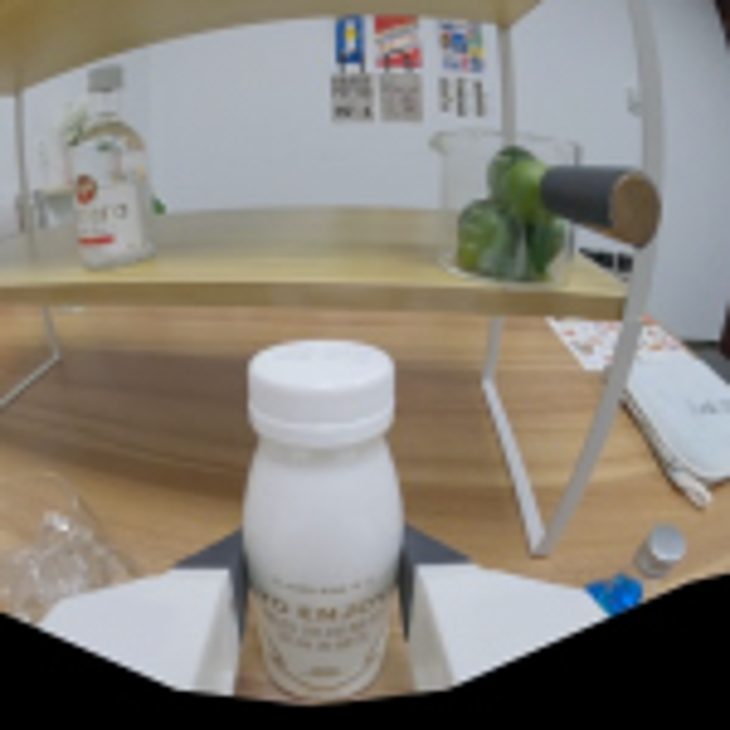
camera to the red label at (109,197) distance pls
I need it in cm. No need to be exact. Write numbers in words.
fifteen centimetres
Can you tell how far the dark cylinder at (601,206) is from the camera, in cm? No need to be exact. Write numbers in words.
nine centimetres
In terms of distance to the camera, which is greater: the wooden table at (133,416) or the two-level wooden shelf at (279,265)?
the wooden table
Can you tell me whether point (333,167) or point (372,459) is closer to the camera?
point (372,459)
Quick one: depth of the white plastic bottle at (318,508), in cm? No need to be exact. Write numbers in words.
nine centimetres
